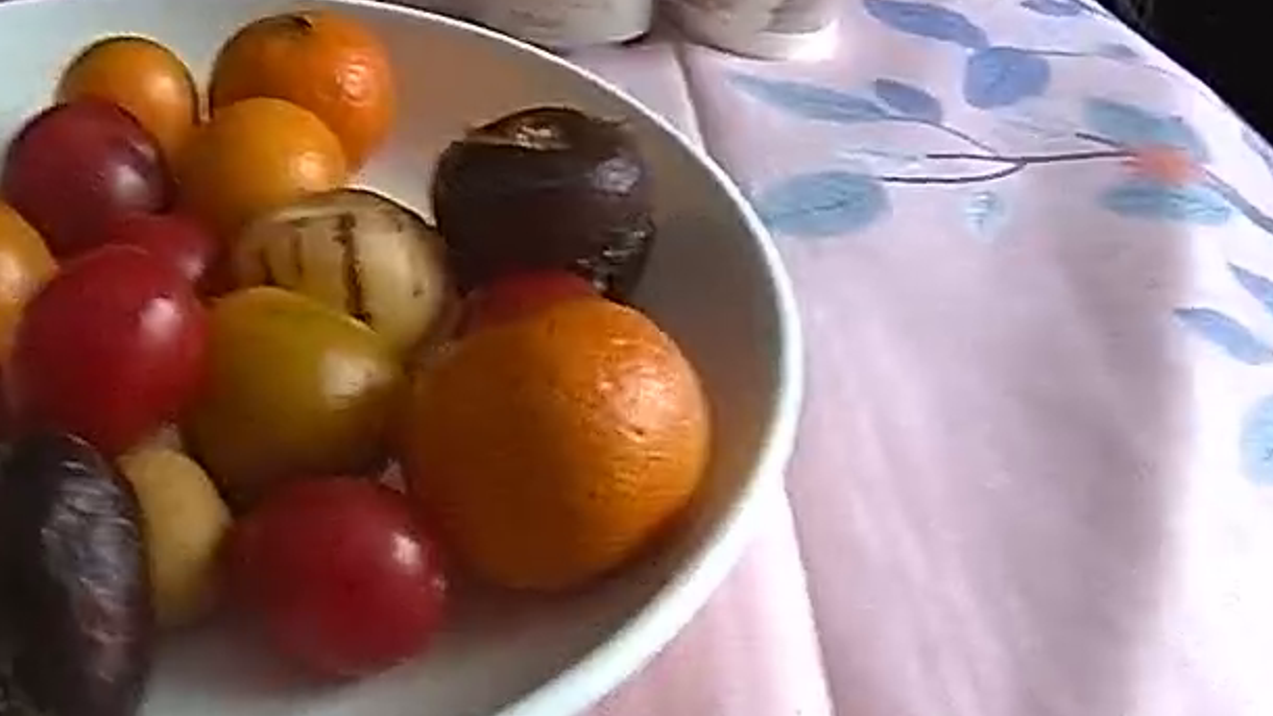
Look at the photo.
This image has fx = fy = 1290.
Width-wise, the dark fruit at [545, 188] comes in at 40 mm.
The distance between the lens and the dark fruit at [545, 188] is 226 mm.
